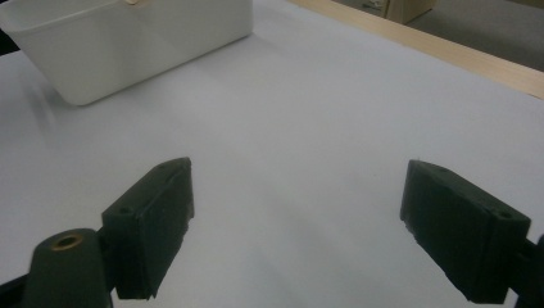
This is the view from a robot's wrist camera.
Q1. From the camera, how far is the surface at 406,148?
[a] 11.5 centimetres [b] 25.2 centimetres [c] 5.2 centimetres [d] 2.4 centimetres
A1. [b] 25.2 centimetres

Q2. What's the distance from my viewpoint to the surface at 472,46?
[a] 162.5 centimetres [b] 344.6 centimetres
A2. [a] 162.5 centimetres

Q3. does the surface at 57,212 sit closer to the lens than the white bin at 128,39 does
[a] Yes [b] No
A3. [a] Yes

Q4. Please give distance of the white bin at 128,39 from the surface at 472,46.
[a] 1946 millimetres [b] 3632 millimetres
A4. [a] 1946 millimetres

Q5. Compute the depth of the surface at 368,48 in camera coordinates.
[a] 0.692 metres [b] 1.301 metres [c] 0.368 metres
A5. [c] 0.368 metres

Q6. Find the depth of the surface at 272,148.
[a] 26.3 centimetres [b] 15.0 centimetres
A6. [a] 26.3 centimetres

